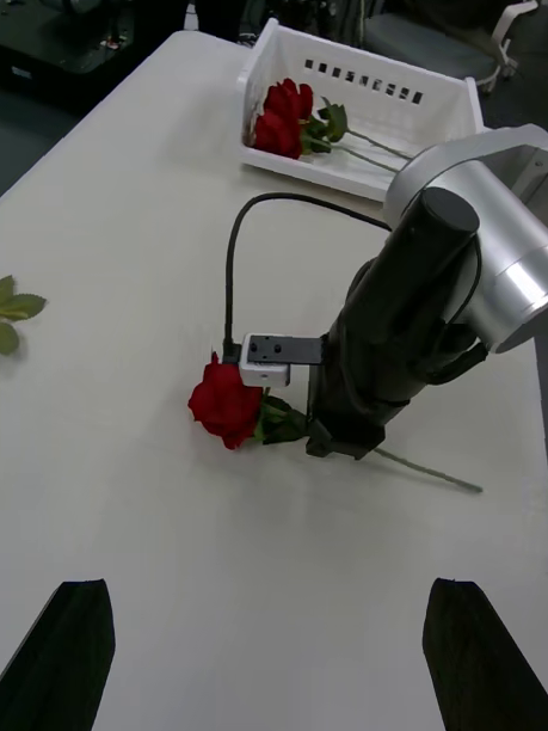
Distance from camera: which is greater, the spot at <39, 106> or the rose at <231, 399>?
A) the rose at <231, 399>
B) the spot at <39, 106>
B
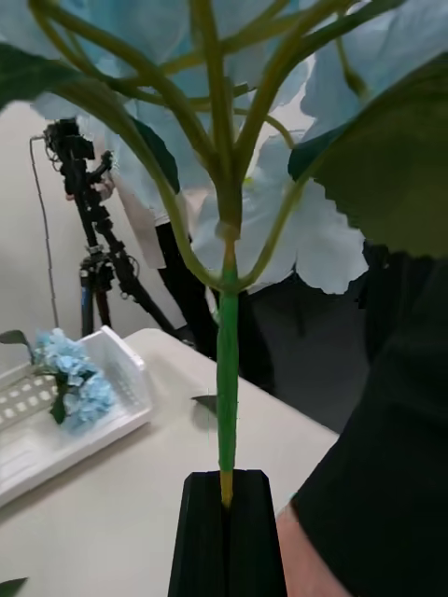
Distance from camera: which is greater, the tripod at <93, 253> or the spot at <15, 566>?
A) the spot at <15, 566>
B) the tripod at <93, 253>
B
